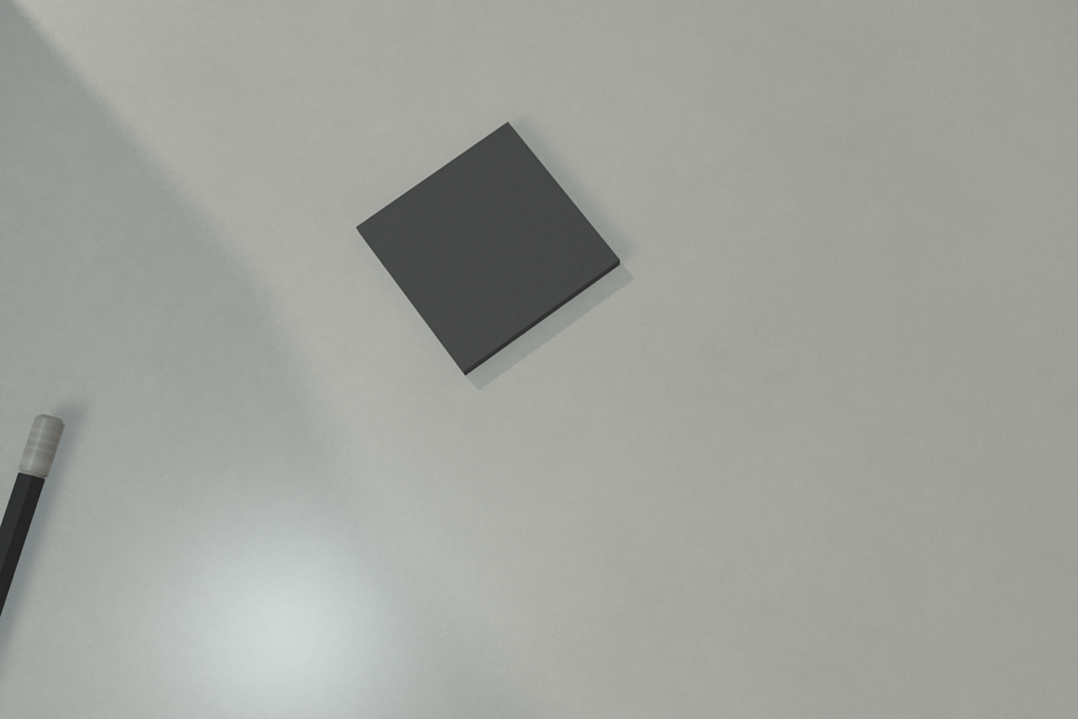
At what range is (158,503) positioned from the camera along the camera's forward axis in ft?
0.957

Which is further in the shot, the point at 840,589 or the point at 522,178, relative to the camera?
the point at 522,178

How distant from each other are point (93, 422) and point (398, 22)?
0.129 meters

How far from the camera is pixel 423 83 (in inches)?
12.48

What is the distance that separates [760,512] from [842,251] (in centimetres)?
6.7

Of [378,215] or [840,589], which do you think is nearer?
[840,589]

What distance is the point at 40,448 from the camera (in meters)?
0.290

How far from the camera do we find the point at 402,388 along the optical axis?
0.295 m

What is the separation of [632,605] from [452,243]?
0.097 m

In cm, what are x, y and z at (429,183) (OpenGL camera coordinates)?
(-2.7, 4.4, -30.5)

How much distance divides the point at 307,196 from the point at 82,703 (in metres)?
0.133

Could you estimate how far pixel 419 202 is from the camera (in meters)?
0.304

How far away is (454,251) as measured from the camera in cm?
30.0

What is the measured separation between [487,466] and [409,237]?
0.198 feet

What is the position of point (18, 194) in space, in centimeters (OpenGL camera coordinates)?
(-13.5, 4.3, -31.7)

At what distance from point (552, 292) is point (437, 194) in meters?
0.039

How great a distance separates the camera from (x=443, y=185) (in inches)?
11.99

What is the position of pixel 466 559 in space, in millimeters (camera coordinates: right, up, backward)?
(-17, -46, -283)

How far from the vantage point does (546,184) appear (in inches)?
11.92

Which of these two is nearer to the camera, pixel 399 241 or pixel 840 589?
pixel 840 589

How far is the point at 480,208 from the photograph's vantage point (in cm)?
30.2
